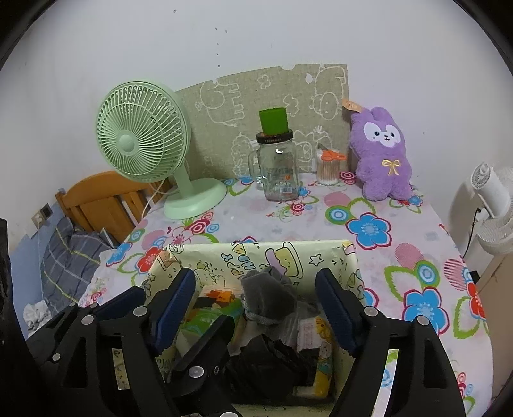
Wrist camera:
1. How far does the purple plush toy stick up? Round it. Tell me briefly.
In this pose, the height of the purple plush toy is 16 centimetres.
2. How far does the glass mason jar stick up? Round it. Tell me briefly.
The glass mason jar rises 13 centimetres from the work surface.
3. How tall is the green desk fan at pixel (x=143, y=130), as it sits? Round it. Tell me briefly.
As it sits, the green desk fan at pixel (x=143, y=130) is 30 centimetres tall.
